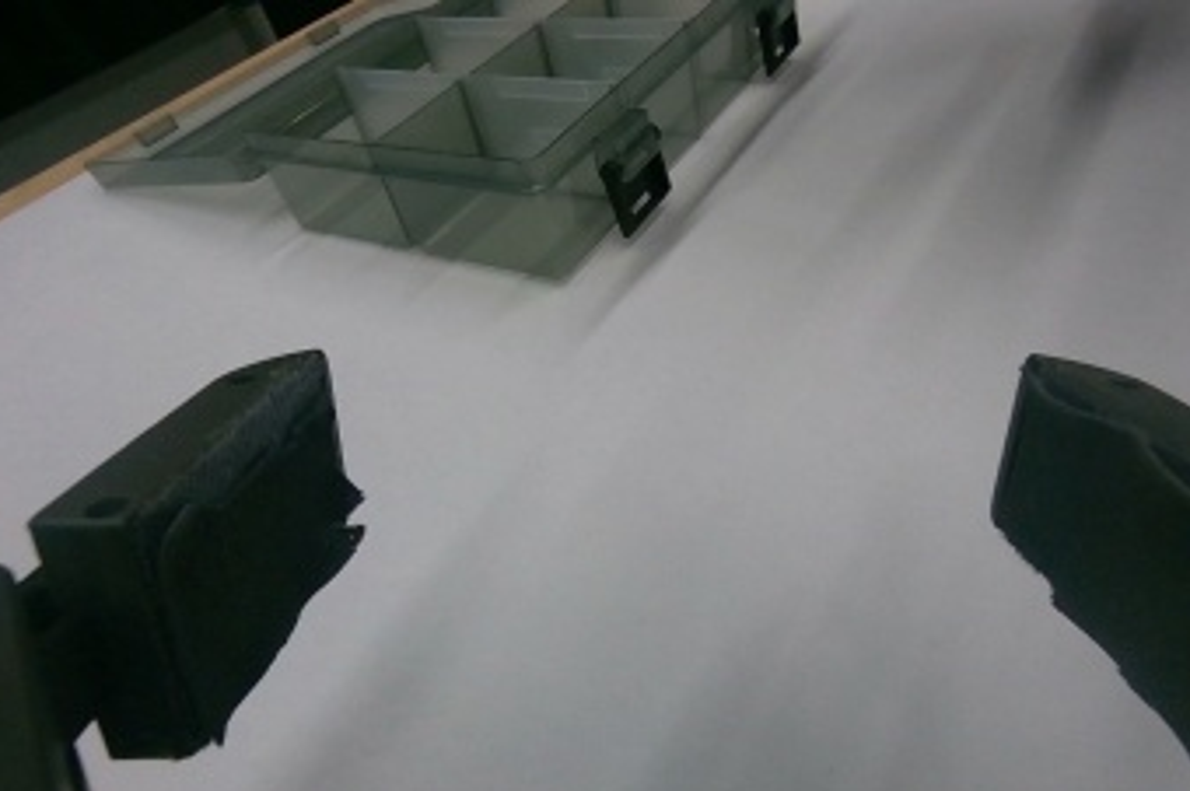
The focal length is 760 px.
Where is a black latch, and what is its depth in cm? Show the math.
Pixel: (628, 148)
Opposite edges: (620, 122), (650, 212)
Span in the image = √((650 - 620)² + (212 - 122)²) = 95 px
Physical span ≈ 3.1 cm
Distance from the camera = focal length · physical span / span in the image = 760 · 3.1 / 95 = 24.8 cm
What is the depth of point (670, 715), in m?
0.14
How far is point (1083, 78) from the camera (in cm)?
27.1
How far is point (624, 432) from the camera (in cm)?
19.0
